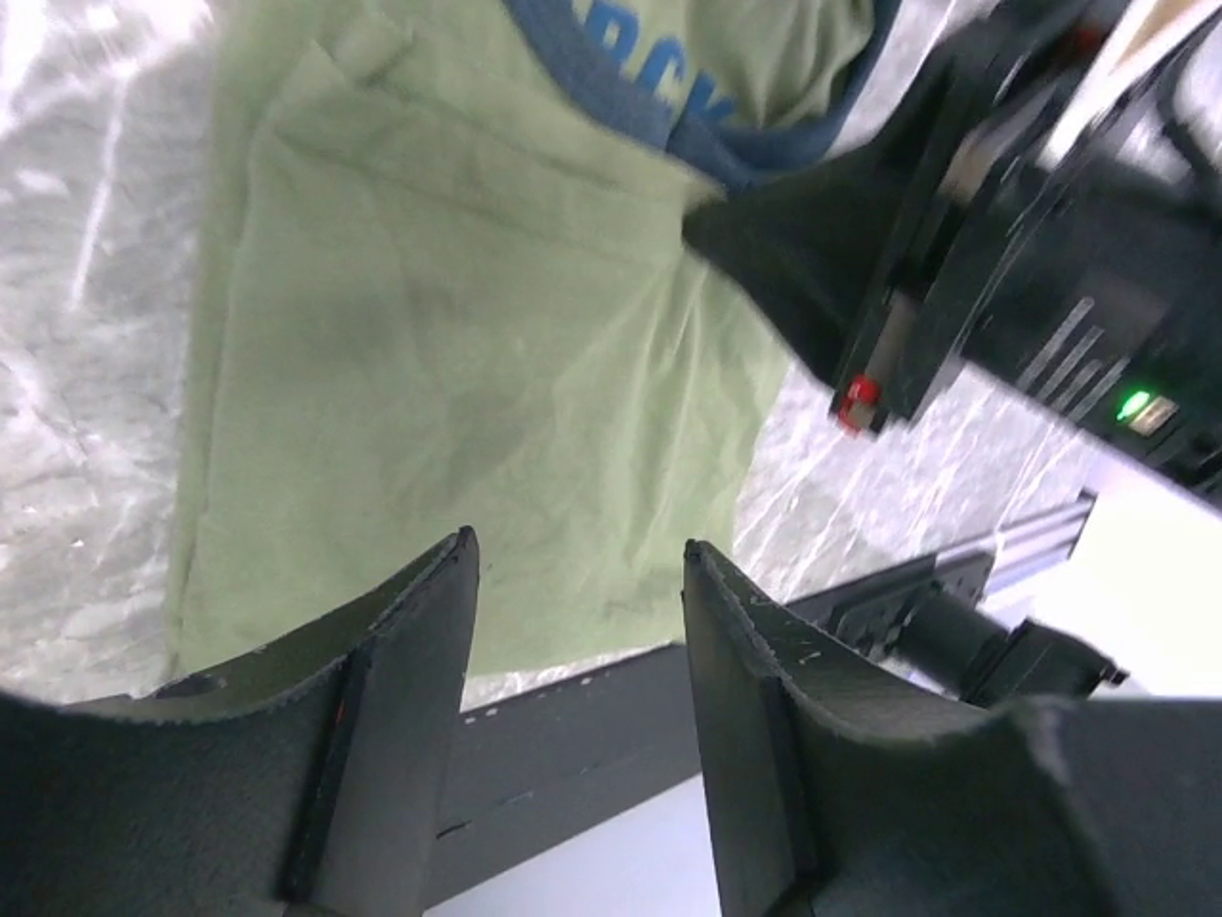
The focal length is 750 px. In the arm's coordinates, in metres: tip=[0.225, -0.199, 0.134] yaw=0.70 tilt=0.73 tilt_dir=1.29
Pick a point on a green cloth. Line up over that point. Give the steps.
Green cloth: pixel (461, 325)
Going straight down, the gripper lands at: (360, 368)
Error right in the image ≈ 0.033 m
Error up in the image ≈ 0.009 m
Image right, in the arm's axes = (cos(yaw), sin(yaw)) = (cos(0.70), sin(0.70)) = (0.765, 0.644)
Image up, in the arm's axes = (-sin(yaw), cos(yaw)) = (-0.644, 0.765)
Move = error right × image right + error up × image up = 0.033 × (0.765, 0.644) + 0.009 × (-0.644, 0.765) = (0.019, 0.028) m
Target = tip + move = (0.225, -0.199) + (0.019, 0.028) = (0.244, -0.171) m
Distance to move = √(0.019² + 0.028²) = 0.034 m
Lined up before moving (within 0.02 m)? 0.034 ≥ 0.02, so no
